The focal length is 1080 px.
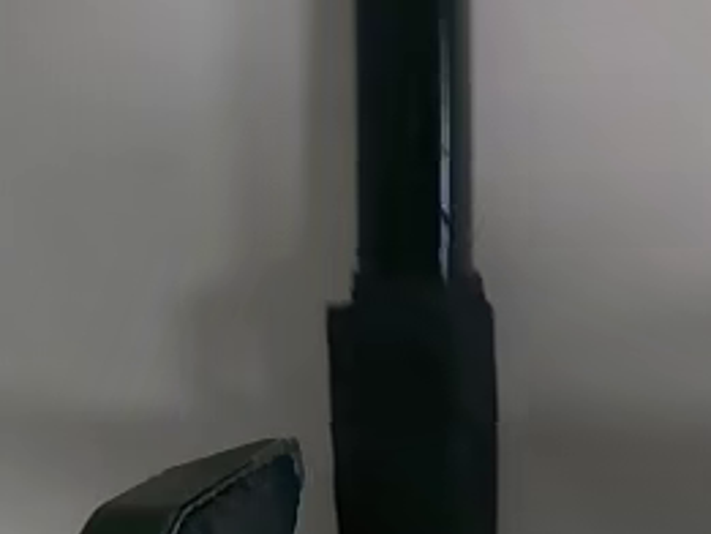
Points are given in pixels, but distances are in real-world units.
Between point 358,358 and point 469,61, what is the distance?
0.028 meters

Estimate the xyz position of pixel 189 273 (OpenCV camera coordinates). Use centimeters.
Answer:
(-1.5, 0.1, 10.4)

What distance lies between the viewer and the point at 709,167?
0.301 feet

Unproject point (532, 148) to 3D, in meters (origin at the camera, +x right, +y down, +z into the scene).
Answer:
(0.016, -0.010, 0.095)

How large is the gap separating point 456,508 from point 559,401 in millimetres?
14

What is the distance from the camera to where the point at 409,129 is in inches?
3.72

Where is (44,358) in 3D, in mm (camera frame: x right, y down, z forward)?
(-29, 9, 108)

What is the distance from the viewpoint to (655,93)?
3.62 inches

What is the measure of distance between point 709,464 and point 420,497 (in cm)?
2.7

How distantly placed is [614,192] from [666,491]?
0.028 m

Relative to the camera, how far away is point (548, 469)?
0.321ft

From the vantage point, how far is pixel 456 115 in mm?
94

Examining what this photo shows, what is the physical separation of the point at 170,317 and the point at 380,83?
1.17 inches

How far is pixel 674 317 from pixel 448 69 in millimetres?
29

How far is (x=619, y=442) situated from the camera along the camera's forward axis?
96 mm

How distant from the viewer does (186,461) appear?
0.106 meters

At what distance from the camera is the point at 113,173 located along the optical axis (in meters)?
0.104

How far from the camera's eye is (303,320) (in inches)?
4.00
